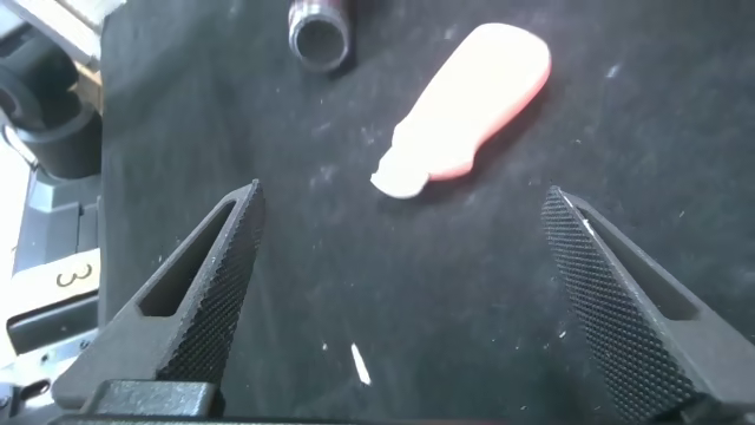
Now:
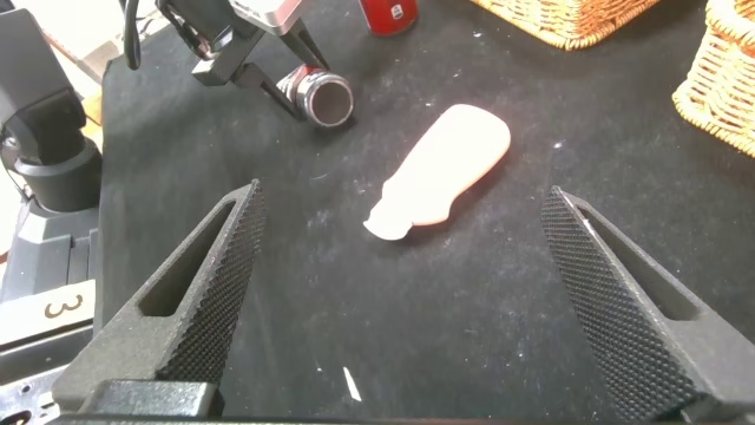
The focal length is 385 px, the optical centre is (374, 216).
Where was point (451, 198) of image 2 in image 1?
[474, 145]
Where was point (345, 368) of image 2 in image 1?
[353, 346]
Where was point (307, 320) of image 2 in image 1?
[310, 291]
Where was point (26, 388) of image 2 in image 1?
[45, 357]
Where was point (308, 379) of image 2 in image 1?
[313, 358]
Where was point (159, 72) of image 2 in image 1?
[155, 23]
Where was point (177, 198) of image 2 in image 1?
[175, 159]
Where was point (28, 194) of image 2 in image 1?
[34, 162]
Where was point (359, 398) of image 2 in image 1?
[368, 381]
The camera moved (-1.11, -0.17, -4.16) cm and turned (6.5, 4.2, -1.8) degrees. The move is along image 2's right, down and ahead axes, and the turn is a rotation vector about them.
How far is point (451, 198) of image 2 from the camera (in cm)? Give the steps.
In image 1: (474, 145)
Lens distortion: small
With the camera's turn undone = (474, 145) rotated by (-6.5, -4.2, 1.8) degrees = (445, 193)
Parallax in x = 445 - 451 = -6 px, too small to triangulate
Estimated depth ~ 25.9 cm
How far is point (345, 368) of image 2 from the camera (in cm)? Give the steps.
In image 1: (353, 346)
Lens distortion: small
With the camera's turn undone = (353, 346) rotated by (-6.5, -4.2, 1.8) degrees = (318, 397)
Parallax in y = 397 - 368 = 29 px
Pixels from centre = 397 - 216 = 181 px
Depth = (focal length * move down - pixels from centre * move ahead) / parallax = (385 * (-0.17) - 181 * (-4.16)) / 29 = (-65.45 - (-752.96)) / 29 = 687.51 / 29 = 23.7 cm
